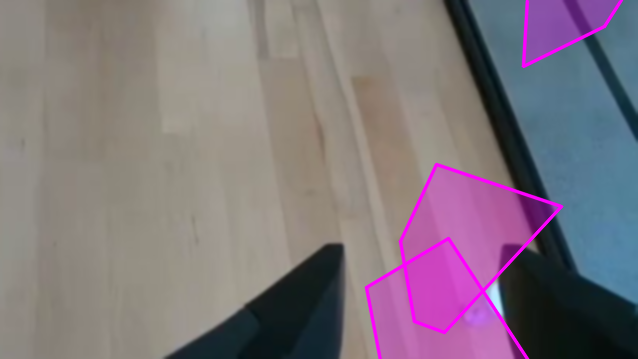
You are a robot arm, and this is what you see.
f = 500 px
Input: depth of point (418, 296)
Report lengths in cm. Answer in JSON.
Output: {"estimate_cm": 42.7}
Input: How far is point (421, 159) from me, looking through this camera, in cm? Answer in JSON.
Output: {"estimate_cm": 49.5}
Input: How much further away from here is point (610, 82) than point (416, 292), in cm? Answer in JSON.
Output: {"estimate_cm": 144.8}
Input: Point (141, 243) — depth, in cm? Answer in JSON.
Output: {"estimate_cm": 41.1}
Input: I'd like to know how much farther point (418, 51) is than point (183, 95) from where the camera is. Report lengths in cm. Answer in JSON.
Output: {"estimate_cm": 8.0}
